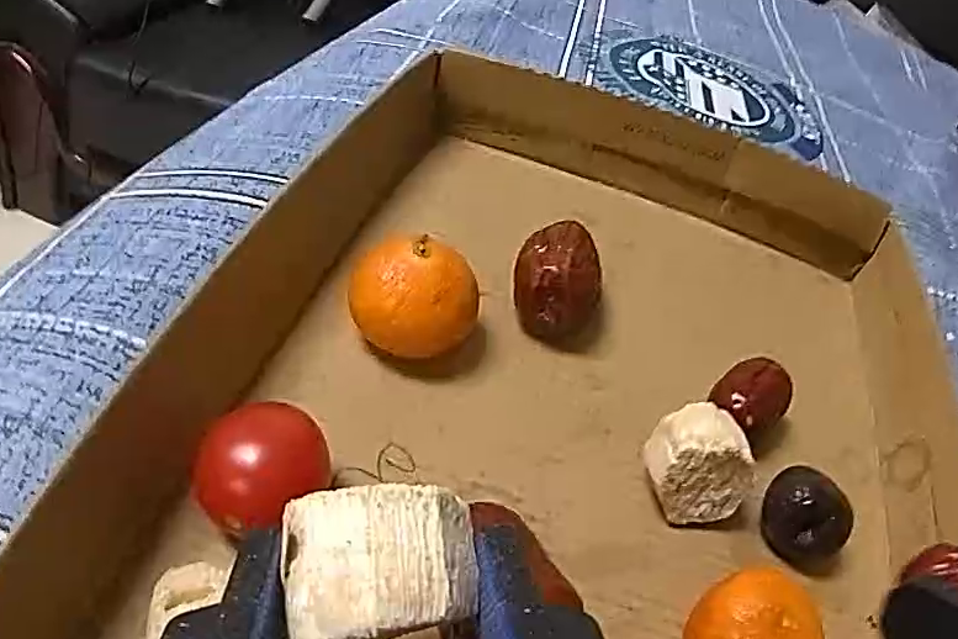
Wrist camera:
Which of the tomato at x=259, y=457 or the white chunk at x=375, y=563 could the wrist camera touch with a shorter straight move?
Answer:
The white chunk
Facing the lens head-on, would the tomato at x=259, y=457 be off to your left or right?
Answer:
Right
A gripper starting at the camera moves straight at a fixed speed. Which of the tomato at x=259, y=457 or the white chunk takes more time to reach?
Answer:
The tomato
